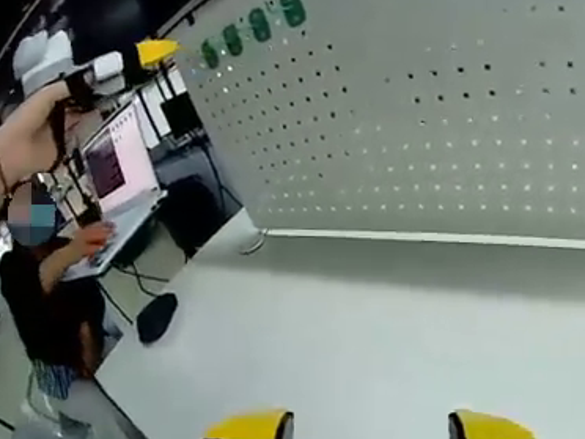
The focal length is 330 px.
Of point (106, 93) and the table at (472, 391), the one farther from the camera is point (106, 93).
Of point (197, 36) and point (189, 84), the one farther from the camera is point (189, 84).
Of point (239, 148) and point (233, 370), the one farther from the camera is point (239, 148).
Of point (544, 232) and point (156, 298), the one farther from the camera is point (156, 298).
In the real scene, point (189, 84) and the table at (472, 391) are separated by 54.2 cm, point to point.
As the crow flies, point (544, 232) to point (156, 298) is 58.6 cm.
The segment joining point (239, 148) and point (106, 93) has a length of 23.1 cm.
